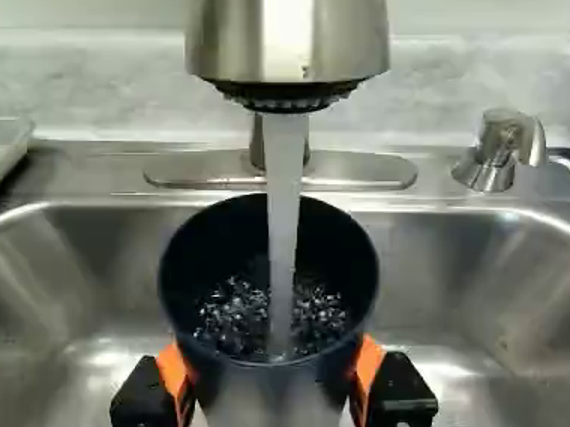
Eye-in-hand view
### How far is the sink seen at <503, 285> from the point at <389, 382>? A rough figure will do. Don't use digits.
eleven inches

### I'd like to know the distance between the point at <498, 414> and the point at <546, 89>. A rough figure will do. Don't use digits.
thirteen inches

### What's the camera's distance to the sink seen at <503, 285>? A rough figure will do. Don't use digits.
fourteen inches

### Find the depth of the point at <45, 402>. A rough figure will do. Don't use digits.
thirteen inches

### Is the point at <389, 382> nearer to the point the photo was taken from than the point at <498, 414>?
yes

